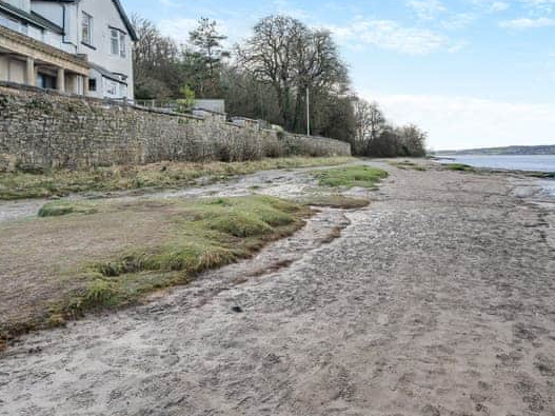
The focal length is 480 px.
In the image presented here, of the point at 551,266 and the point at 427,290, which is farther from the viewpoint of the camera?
the point at 551,266

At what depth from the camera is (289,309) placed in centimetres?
387

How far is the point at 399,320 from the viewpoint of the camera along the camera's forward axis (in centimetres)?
364

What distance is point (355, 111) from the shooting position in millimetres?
69040

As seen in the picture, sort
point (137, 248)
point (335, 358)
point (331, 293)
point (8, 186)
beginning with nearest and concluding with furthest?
point (335, 358), point (331, 293), point (137, 248), point (8, 186)

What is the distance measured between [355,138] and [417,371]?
221 feet

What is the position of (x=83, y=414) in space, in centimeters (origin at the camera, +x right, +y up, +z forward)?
(-94, -100, 229)

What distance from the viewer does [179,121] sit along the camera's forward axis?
74.7 feet

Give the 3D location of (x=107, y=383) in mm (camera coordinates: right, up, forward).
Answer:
(-927, -961, 2592)

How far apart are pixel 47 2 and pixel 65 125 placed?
1659cm

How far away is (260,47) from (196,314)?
4726 centimetres

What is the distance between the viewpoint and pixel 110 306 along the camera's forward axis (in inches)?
150

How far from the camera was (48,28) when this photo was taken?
83.4ft

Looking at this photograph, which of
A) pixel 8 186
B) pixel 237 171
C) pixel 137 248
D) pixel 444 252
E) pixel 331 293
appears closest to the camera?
pixel 331 293

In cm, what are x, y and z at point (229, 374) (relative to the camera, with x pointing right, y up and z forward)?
(-28, -95, 273)

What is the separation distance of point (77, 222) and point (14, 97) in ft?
28.8

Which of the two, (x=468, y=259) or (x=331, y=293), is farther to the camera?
(x=468, y=259)

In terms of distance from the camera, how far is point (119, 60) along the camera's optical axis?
31291 mm

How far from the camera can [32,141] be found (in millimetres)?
13968

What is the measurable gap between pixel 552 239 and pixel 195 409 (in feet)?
22.2

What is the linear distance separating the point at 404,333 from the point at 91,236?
13.3 feet

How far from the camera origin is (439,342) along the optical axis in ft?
10.6

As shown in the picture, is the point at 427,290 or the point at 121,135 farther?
the point at 121,135
